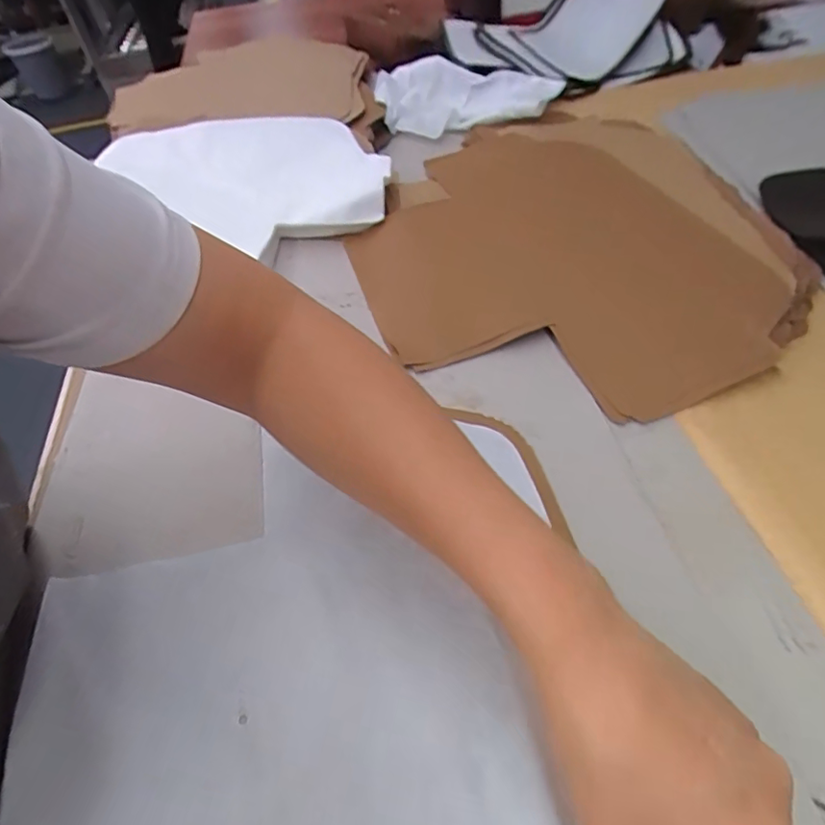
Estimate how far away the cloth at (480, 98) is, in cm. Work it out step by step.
Edge pixels: (385, 122), (565, 82)
Physical size ~ 25.4 cm
Size in pixels = sqrt((565 - 385)**2 + (122 - 82)**2) = 184 px
Focal length ~ 540 px
Depth = focal length * physical size / size in pixels = 540 * 25.4 / 184 = 74.5 cm
